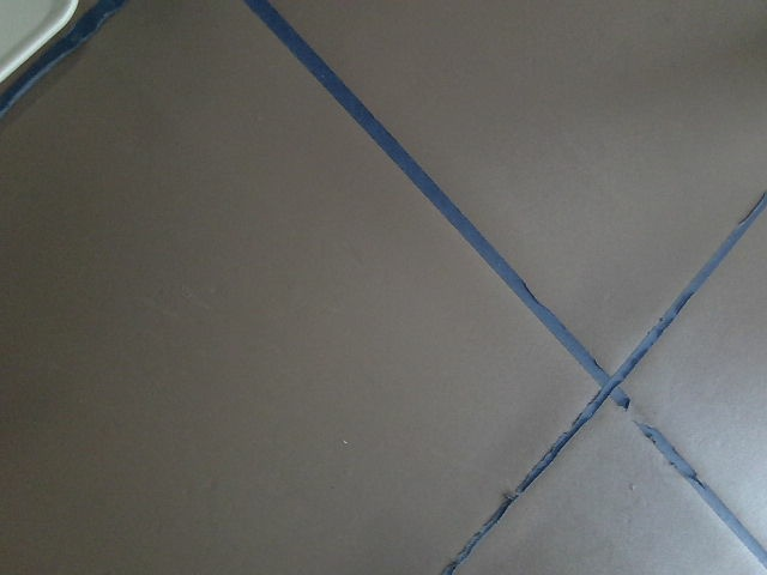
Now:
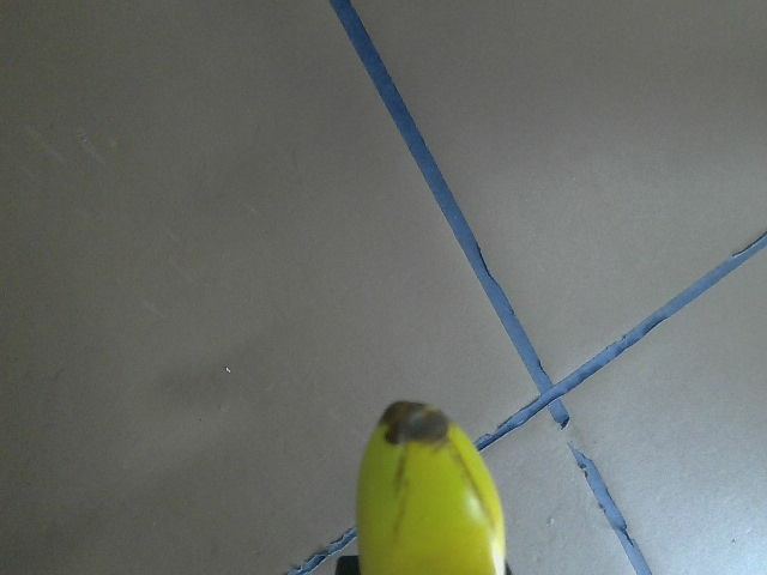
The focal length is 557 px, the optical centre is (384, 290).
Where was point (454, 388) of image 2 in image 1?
[530, 403]
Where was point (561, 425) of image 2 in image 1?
[624, 408]
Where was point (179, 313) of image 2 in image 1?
[296, 408]
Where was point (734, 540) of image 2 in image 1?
out of view
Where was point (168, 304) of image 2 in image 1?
[286, 404]
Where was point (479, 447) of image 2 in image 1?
[561, 445]
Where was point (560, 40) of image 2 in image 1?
[552, 89]
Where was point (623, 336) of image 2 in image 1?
[660, 319]
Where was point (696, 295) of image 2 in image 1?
[715, 267]
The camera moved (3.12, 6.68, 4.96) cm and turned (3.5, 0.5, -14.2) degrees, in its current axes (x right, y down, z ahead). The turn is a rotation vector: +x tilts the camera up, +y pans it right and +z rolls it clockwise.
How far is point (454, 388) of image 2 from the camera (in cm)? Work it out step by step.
In image 1: (530, 403)
Lens distortion: small
Corrected for the turn = (530, 403) rotated by (-3.5, -0.5, 14.2) degrees = (490, 471)
Shift in y = 471 - 388 = 83 px
Pixels from centre = 471 - 290 = 181 px
Depth = (focal length * move down - pixels from centre * move ahead) / shift = (557 * 6.68 - 181 * 4.96) / 83 = (3720.76 - 897.76) / 83 = 2823 / 83 = 34.0 cm
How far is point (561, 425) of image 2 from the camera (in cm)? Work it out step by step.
In image 1: (624, 408)
Lens distortion: small
Corrected for the turn = (624, 408) rotated by (-3.5, -0.5, 14.2) degrees = (582, 499)
Shift in y = 499 - 425 = 74 px
Pixels from centre = 499 - 290 = 209 px
Depth = (focal length * move down - pixels from centre * move ahead) / shift = (557 * 6.68 - 209 * 4.96) / 74 = (3720.76 - 1036.64) / 74 = 2684.12 / 74 = 36.3 cm
